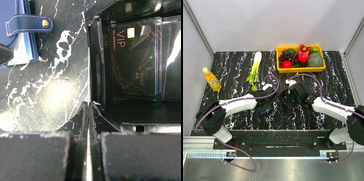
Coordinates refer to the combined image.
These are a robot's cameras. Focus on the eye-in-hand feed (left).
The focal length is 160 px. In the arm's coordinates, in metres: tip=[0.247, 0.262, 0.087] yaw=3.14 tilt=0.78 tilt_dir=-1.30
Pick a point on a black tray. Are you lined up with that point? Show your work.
Black tray: pixel (95, 68)
Going straight down, the gripper lands at: (103, 93)
Error right in the image ≈ 0.002 m
Error up in the image ≈ 0.036 m
Image right, in the arm's axes = (cos(yaw), sin(yaw)) = (cos(3.14), sin(3.14)) = (-1.000, 0.002)
Image up, in the arm's axes = (-sin(yaw), cos(yaw)) = (-0.002, -1.000)
Move = error right × image right + error up × image up = 0.002 × (-1.000, 0.002) + 0.036 × (-0.002, -1.000) = (-0.002, -0.036) m
Goal = tip + move = (0.247, 0.262) + (-0.002, -0.036) = (0.245, 0.226) m
Distance to move = √((-0.002)² + (-0.036)²) = 0.036 m
Lined up (within 0.02 m)? 0.036 ≥ 0.02, so no
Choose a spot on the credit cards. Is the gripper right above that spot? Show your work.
Credit cards: pixel (135, 57)
Going straight down, the gripper lands at: (103, 93)
Error right in the image ≈ 0.042 m
Error up in the image ≈ 0.049 m
Image right, in the arm's axes = (cos(yaw), sin(yaw)) = (cos(3.14), sin(3.14)) = (-1.000, 0.002)
Image up, in the arm's axes = (-sin(yaw), cos(yaw)) = (-0.002, -1.000)
Move = error right × image right + error up × image up = 0.042 × (-1.000, 0.002) + 0.049 × (-0.002, -1.000) = (-0.042, -0.049) m
Goal = tip + move = (0.247, 0.262) + (-0.042, -0.049) = (0.205, 0.213) m
Distance to move = √((-0.042)² + (-0.049)²) = 0.065 m
Lined up (within 0.02 m)? 0.065 ≥ 0.02, so no
